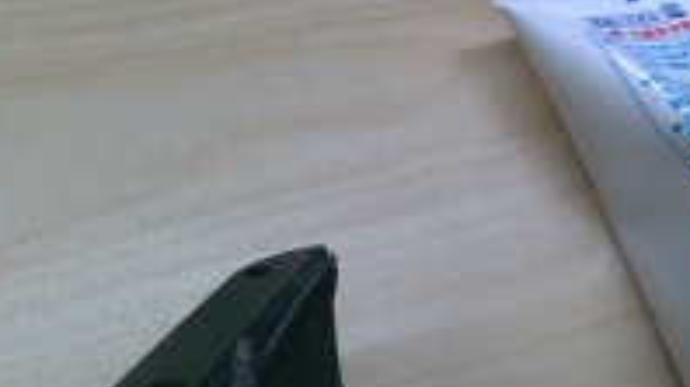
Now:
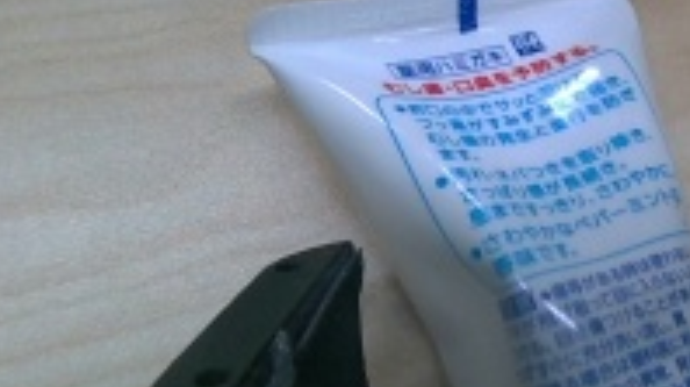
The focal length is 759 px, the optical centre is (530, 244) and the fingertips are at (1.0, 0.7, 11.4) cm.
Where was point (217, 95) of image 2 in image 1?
[442, 49]
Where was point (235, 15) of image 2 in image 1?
out of view
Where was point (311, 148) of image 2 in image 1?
[521, 84]
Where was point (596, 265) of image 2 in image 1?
out of view
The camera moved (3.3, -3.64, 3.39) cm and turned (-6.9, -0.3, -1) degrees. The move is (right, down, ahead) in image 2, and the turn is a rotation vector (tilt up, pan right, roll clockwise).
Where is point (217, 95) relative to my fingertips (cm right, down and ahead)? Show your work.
Same point in image 1: (442, 49)
Lens distortion: small
With the camera's turn undone = (442, 49) rotated by (6.9, 0.3, 1) degrees = (447, -53)
Shift in x = 447 - 217 = 230 px
Pixels from centre = 447 - 530 = -83 px
Depth = (focal length * move right - pixels from centre * move ahead) / shift = (759 * 3.3 - (-83) * 3.39) / 230 = (2504.7 - (-281.37)) / 230 = 2786.07 / 230 = 12.1 cm
Right of the camera = (x - centre x) * depth / focal length = (217 - 530) * 12.1 / 759 = -5.0 cm
Down from the camera = (y - centre y) * depth / focal length = (95 - 244) * 12.1 / 759 = -2.4 cm
From the fingertips = (right, down, depth) - fingertips = (-5.0, -2.4, 12.1) - (1.0, 0.7, 11.4) = (-6.0, -3.1, 0.7) cm
If I closed now, would that point be between the fingertips? no
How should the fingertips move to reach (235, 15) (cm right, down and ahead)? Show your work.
Same point in image 1: out of view, so can't triangulate
Estimated depth: about 12.1 cm
Right of the camera = (x - centre x) * depth / focal length = (235 - 530) * 12.1 / 759 = -4.7 cm
Down from the camera = (y - centre y) * depth / focal length = (15 - 244) * 12.1 / 759 = -3.7 cm
From the fingertips = (right, down, depth) - fingertips = (-4.7, -3.7, 12.1) - (1.0, 0.7, 11.4) = (-5.7, -4.4, 0.7) cm
If I closed now, would that point be between the fingertips? no
